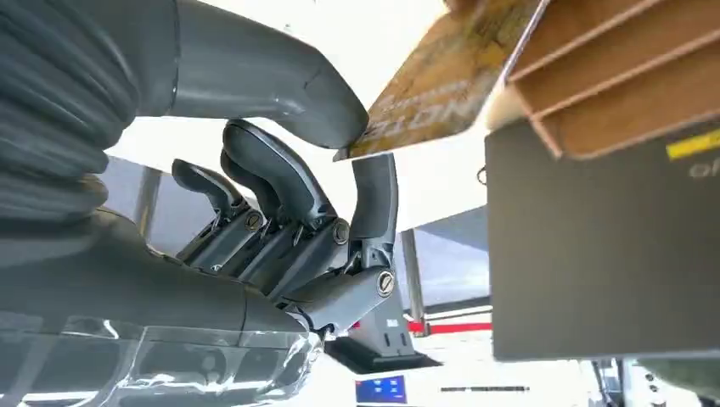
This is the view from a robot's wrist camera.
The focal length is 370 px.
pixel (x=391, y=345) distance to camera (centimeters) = 141
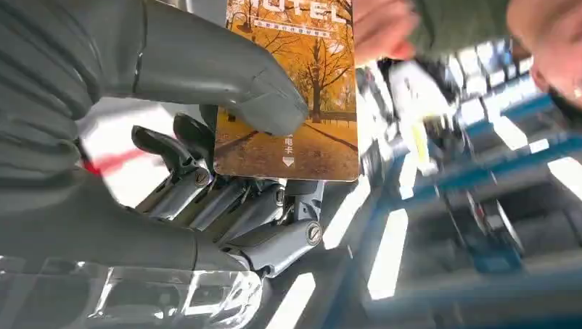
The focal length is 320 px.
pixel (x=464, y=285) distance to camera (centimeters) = 208
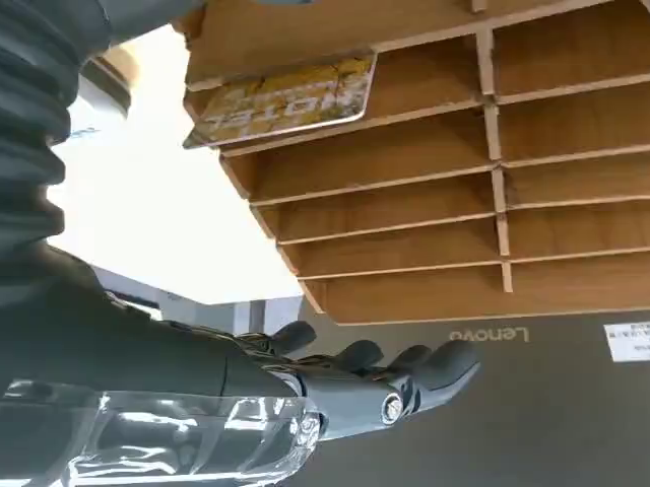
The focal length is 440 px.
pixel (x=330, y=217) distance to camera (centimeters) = 20
